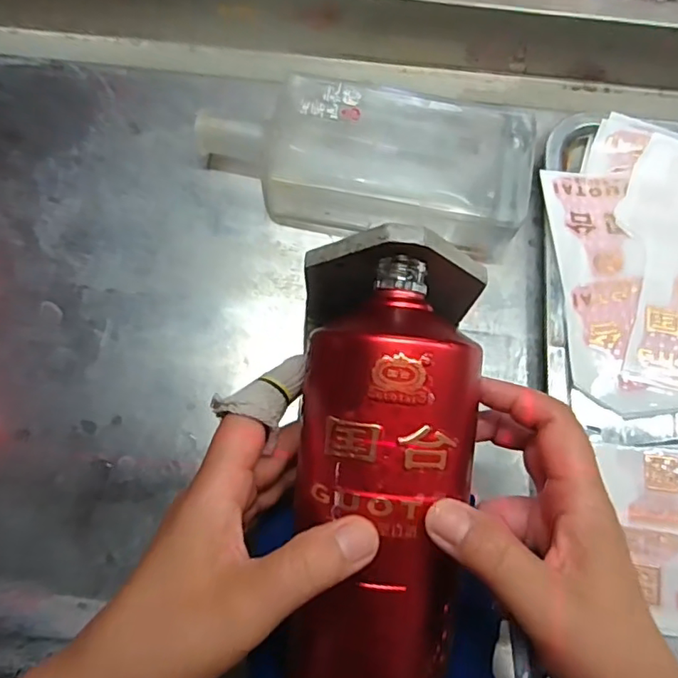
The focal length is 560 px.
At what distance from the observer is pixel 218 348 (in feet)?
1.242

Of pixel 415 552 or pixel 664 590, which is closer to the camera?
pixel 415 552

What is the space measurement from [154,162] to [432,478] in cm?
31.5

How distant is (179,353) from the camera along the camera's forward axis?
0.375 m

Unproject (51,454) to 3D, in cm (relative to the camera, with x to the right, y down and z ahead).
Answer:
(-18.0, 7.3, 35.1)

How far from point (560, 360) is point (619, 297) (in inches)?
2.85

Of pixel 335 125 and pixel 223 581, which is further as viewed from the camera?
pixel 335 125

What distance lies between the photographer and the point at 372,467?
228 mm

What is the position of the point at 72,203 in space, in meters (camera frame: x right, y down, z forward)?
(-0.193, -0.098, 0.404)

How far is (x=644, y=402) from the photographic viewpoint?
37.0cm

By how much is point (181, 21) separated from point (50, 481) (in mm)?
374

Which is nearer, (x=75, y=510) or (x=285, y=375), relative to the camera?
(x=285, y=375)

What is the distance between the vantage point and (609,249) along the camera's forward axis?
393 mm

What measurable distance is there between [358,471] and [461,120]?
254mm

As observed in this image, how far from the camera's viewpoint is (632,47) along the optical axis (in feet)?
1.436

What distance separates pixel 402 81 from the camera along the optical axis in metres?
0.476

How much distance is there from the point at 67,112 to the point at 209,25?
0.445 ft

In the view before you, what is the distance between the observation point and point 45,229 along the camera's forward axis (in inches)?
15.54

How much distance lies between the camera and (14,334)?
371mm

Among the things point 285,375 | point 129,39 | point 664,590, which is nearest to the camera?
point 285,375

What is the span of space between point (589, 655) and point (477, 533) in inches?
2.20

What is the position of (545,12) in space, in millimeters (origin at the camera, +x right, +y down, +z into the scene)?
(153, -242, 415)

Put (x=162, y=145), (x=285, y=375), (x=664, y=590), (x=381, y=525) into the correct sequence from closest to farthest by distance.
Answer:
(x=381, y=525) → (x=285, y=375) → (x=664, y=590) → (x=162, y=145)
